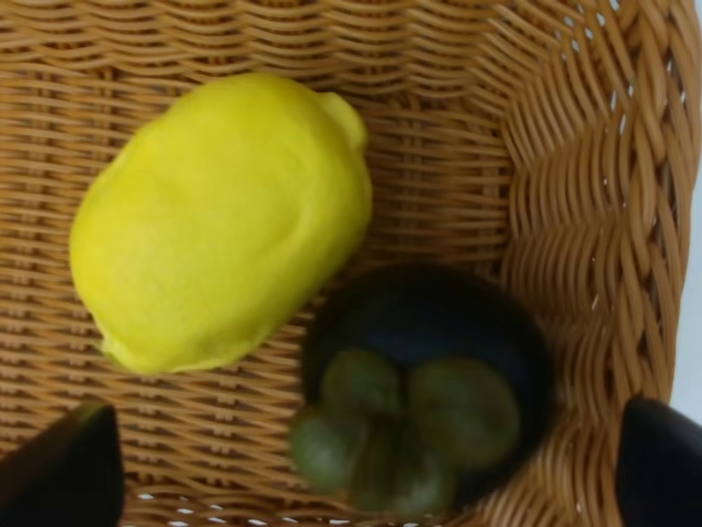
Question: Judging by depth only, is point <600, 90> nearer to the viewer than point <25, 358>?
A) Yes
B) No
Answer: A)

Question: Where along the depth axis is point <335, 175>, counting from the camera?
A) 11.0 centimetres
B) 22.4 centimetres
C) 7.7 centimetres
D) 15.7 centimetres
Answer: D)

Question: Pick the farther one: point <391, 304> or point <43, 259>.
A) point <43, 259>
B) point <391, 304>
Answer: A)

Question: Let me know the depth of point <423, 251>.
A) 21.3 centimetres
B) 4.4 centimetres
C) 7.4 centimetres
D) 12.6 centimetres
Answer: A)

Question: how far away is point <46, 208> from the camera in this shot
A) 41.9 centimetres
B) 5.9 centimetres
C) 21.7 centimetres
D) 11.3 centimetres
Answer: C)

